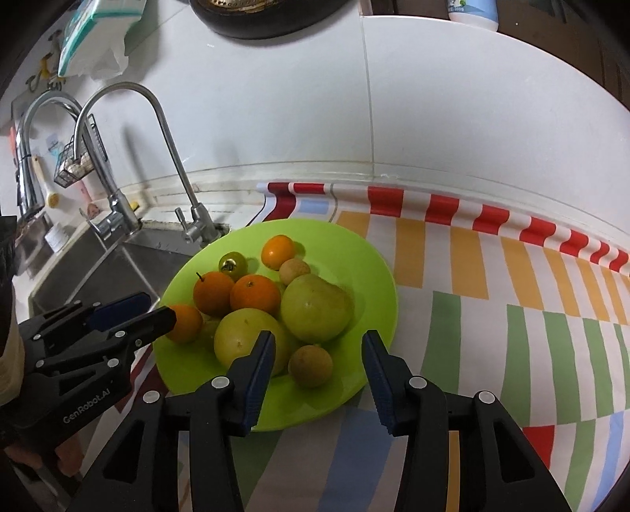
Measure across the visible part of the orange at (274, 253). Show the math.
True span ≈ 3.5 cm
Edge pixels: (263, 263), (291, 240)
Span in pixels = √((291 - 263)² + (263 - 240)²) = 36 px
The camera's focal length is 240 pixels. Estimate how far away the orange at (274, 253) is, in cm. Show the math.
Depth = focal length · true span / span in pixels = 240 · 3.5 / 36 = 23.3 cm
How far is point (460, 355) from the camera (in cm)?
15.5
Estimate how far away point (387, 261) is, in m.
0.23
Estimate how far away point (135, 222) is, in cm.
41.1
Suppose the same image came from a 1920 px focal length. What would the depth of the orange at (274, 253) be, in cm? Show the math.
Depth = focal length · true span / span in pixels = 1920 · 3.5 / 36 = 186.7 cm
